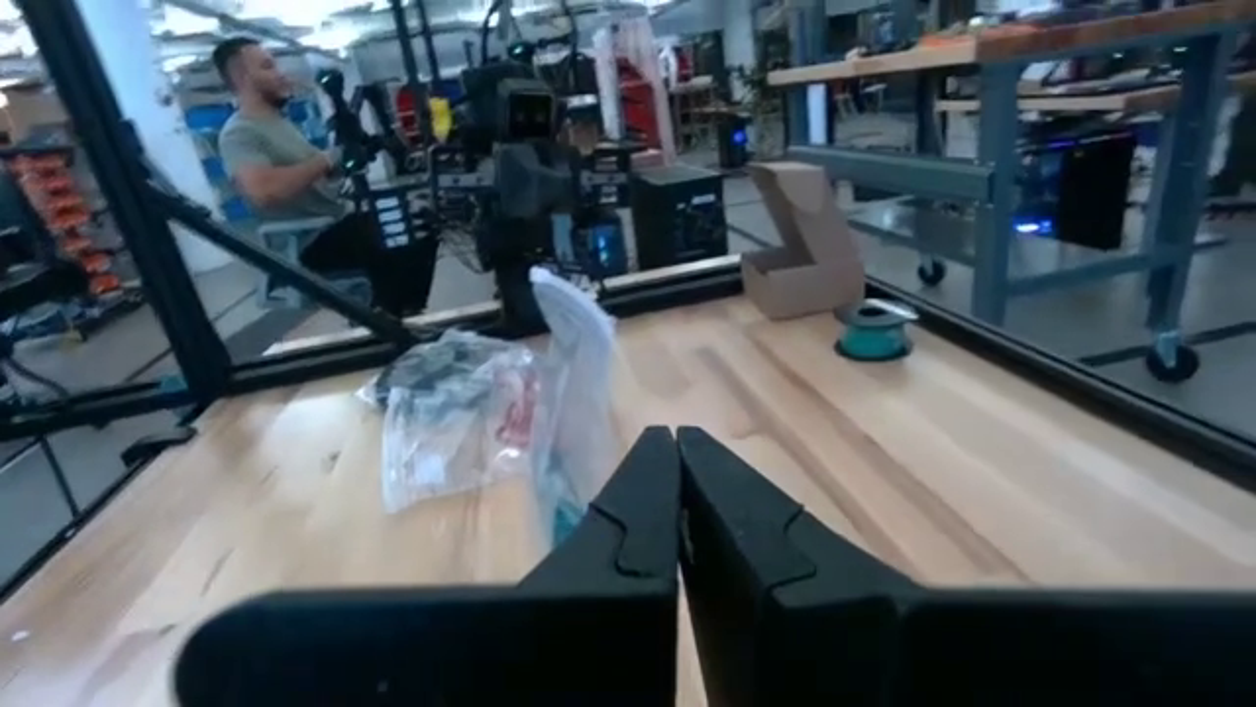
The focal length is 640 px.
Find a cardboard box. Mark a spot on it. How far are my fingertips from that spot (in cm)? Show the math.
Where the fingertips would meet: at (688, 460), depth ≈ 10.9 cm
Cardboard box: at (799, 275), depth ≈ 65.5 cm
Ahead = object depth - fingertip depth = 65.5 - 10.9 = 54.6 cm
Right of the fingertips ≈ 16.7 cm
Down from the fingertips ≈ -9.6 cm
Distance = sqrt(ahead^2 + right^2 + down^2) = sqrt(54.6^2 + 16.7^2 + (-9.6)^2) = 57.9 cm
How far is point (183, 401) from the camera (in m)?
0.696
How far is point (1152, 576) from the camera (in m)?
0.292
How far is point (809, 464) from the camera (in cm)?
42.1
